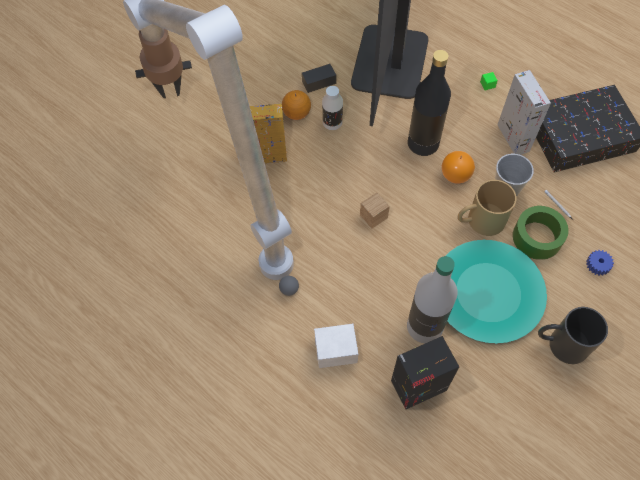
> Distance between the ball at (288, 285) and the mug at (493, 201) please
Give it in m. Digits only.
0.50
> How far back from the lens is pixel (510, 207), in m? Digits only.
1.54
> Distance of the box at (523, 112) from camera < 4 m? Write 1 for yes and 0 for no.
1
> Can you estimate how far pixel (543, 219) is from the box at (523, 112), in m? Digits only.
0.24
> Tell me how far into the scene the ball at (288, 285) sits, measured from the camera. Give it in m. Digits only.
1.48
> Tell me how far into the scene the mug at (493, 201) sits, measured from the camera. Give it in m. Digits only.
1.60
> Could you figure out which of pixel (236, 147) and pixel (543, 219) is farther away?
pixel (543, 219)
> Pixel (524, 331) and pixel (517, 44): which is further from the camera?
pixel (517, 44)
